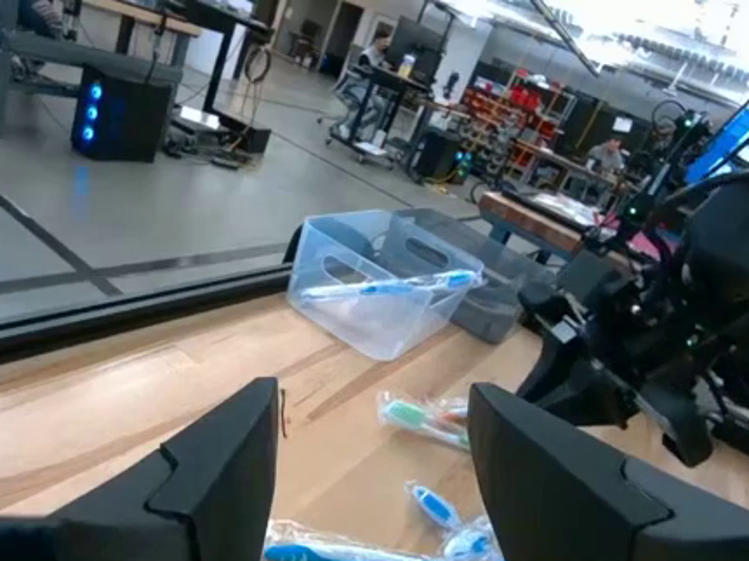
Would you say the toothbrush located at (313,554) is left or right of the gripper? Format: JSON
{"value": "left"}
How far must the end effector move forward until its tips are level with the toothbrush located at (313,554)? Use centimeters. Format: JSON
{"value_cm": 13.0}
